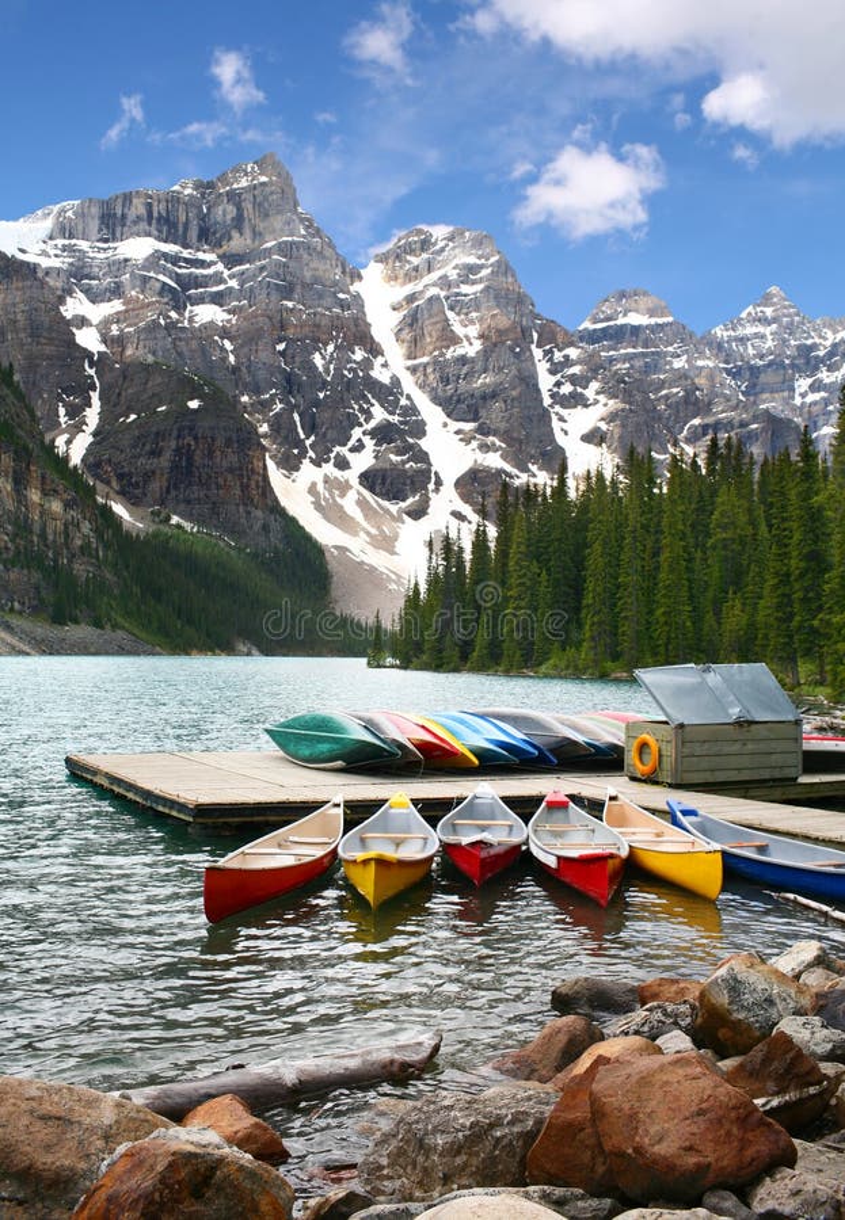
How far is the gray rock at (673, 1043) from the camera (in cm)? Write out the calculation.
Opposite edges: (656, 1045), (691, 1039)
Physical size ≈ 31.5 cm
Apparent size = √((691 - 656)² + (1045 - 1039)²) = 36 px
Focal length ≈ 1020 px
Depth = focal length × physical size / apparent size = 1020 × 31.5 / 36 = 892.5 cm
